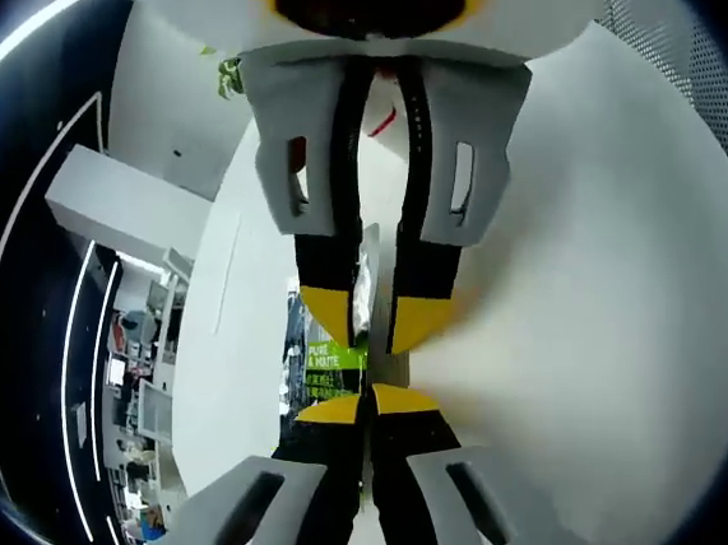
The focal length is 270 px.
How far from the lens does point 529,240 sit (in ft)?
0.34

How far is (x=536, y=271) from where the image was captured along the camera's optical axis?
0.10m

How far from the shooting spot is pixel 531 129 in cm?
11.2

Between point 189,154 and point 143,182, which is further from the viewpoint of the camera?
point 189,154

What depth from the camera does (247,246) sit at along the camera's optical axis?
388 mm

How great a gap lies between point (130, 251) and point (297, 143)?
3447mm

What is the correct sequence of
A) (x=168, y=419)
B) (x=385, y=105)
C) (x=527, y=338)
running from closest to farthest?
1. (x=527, y=338)
2. (x=385, y=105)
3. (x=168, y=419)

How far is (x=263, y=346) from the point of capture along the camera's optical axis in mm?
254

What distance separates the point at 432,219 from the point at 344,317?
0.06 metres

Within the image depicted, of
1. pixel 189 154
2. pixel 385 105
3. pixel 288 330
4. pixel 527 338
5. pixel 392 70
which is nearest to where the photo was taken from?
pixel 392 70

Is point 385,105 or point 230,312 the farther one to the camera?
point 230,312

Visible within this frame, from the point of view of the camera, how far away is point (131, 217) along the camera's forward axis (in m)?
1.97

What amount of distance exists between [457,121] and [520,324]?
82 mm

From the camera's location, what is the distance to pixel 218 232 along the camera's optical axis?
646 mm

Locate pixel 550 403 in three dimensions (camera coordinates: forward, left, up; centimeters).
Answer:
(7.7, -7.2, -5.1)

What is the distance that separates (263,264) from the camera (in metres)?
0.31

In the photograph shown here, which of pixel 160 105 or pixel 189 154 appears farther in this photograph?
pixel 189 154

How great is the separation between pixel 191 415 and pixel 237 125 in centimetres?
291.4

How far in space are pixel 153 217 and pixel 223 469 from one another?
9.472 ft

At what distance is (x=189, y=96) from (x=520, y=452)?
323.4 cm

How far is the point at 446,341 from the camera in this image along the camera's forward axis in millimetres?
120

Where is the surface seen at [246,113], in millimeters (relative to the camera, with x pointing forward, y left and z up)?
(2287, 1221, 1656)

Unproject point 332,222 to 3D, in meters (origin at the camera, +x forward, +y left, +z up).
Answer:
(0.087, 0.010, 0.016)
